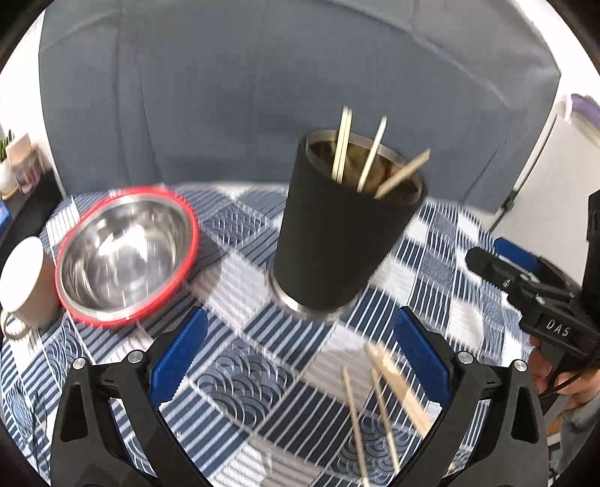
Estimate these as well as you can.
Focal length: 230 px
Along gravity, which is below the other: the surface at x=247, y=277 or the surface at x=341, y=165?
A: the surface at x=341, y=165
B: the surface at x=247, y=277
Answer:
B
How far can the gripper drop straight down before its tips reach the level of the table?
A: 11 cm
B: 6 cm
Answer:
A
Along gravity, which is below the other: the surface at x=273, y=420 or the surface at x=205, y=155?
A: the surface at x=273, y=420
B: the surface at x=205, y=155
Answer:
A
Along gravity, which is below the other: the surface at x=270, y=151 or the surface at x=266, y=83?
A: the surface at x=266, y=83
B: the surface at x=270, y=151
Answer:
B
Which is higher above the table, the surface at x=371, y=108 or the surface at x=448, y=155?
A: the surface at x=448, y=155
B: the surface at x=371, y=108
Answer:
B
